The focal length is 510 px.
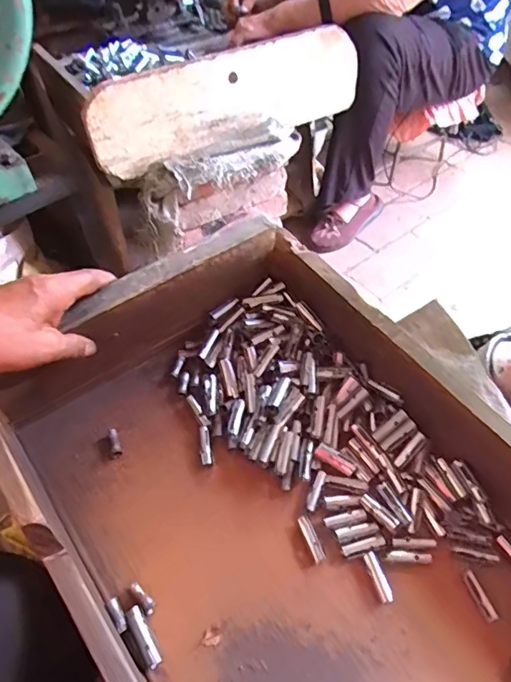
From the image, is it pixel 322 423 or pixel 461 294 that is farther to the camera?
pixel 461 294

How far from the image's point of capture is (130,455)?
46.3cm

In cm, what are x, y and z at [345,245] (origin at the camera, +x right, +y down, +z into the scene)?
(22.1, -23.6, 125.1)

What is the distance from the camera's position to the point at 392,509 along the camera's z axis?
42.6 centimetres

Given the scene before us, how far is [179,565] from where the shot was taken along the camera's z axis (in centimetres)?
41.7

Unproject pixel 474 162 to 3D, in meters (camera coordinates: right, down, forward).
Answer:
(0.651, -0.530, 1.506)

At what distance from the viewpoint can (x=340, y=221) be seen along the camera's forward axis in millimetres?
1263

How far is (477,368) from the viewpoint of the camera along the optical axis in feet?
1.78

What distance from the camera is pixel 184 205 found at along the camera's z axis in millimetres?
881

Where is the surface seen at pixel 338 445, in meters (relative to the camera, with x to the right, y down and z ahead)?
(0.076, 0.095, 0.462)

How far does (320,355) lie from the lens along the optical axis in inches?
19.27

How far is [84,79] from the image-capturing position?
2.782 ft

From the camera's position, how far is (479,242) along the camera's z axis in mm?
1335

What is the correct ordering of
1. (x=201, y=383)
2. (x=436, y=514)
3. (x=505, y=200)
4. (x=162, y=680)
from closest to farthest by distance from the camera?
(x=162, y=680) → (x=436, y=514) → (x=201, y=383) → (x=505, y=200)

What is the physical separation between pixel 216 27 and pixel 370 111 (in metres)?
0.46

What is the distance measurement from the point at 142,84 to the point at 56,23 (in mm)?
669

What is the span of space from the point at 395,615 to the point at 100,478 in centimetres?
26.8

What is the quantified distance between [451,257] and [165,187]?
2.554ft

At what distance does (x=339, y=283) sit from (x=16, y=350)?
28.3 cm

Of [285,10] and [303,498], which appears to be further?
[285,10]

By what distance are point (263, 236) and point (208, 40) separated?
84.7 centimetres

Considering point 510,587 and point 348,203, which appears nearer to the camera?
point 510,587

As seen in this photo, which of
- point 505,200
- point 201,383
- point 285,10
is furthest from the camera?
point 505,200
